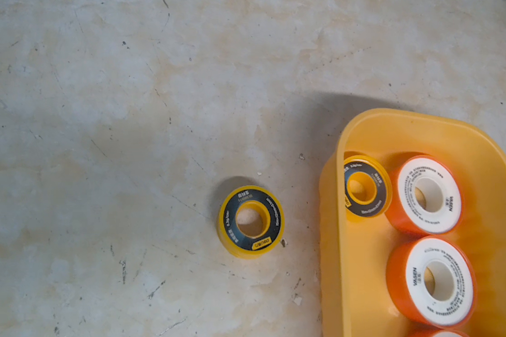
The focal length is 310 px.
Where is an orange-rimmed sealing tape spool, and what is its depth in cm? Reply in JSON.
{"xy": [429, 274], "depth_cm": 26.8}
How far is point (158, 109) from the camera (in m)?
0.277
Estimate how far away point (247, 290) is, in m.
0.250
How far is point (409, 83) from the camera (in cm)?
35.0
